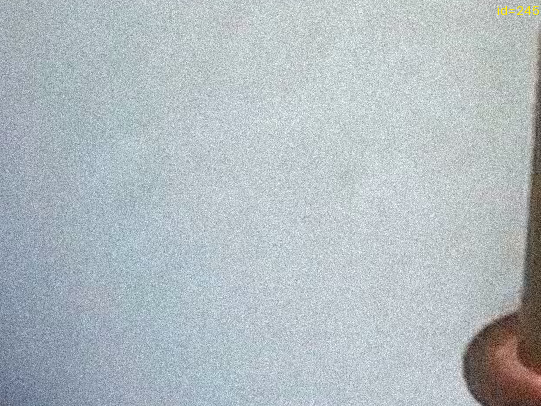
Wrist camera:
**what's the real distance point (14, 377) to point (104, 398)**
About 17 millimetres.

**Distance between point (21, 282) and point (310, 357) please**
About 56 millimetres.

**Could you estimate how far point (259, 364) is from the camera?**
About 154 millimetres.

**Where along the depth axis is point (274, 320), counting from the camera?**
About 153 millimetres.

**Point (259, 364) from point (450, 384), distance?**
About 36 millimetres.

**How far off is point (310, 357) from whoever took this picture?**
About 153 millimetres.

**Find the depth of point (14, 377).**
About 159 millimetres.

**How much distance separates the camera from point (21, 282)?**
About 158 millimetres.

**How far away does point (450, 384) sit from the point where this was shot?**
About 151 millimetres.

